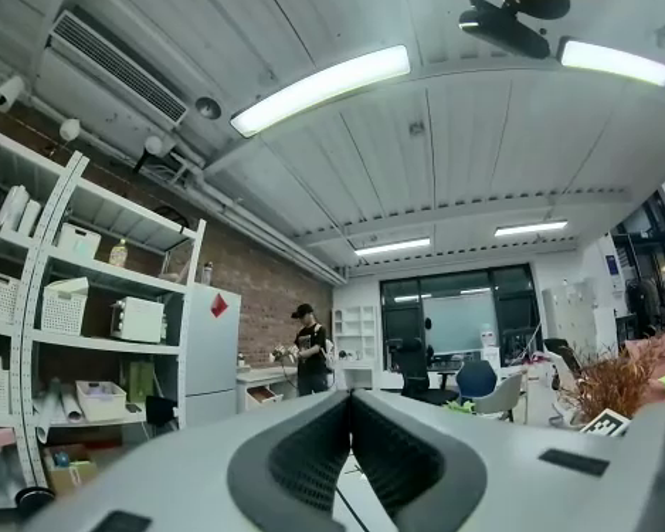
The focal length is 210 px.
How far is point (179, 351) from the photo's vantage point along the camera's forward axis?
1188 mm

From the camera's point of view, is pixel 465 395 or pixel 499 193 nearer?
pixel 465 395

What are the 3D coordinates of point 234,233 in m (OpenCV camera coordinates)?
(-1.255, -0.432, 2.641)

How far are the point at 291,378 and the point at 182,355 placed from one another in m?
1.41

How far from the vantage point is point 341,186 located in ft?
8.16

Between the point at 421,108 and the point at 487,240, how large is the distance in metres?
3.10

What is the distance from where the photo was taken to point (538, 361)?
9.008 ft

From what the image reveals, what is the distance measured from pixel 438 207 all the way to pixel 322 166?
5.526ft

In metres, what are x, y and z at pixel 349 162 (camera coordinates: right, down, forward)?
(0.168, -1.080, 2.130)

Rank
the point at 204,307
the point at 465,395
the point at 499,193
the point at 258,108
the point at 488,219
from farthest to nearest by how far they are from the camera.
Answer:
the point at 488,219 > the point at 499,193 > the point at 465,395 > the point at 204,307 > the point at 258,108

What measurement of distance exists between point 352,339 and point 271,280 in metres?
2.14

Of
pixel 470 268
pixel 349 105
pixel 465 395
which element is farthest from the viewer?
pixel 470 268

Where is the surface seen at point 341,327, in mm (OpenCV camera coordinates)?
(174, 1279, 4356)

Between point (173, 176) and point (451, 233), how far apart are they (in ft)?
12.94

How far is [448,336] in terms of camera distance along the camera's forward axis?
3.83 metres

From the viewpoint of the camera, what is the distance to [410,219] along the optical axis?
9.452 ft

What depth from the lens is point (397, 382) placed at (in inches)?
145.15

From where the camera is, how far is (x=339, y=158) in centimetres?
208.1

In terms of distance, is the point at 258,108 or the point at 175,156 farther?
the point at 175,156

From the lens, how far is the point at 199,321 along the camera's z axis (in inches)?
56.16

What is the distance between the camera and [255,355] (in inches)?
101.17

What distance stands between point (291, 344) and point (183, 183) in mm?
2608

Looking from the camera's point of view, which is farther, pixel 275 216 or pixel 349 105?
pixel 275 216
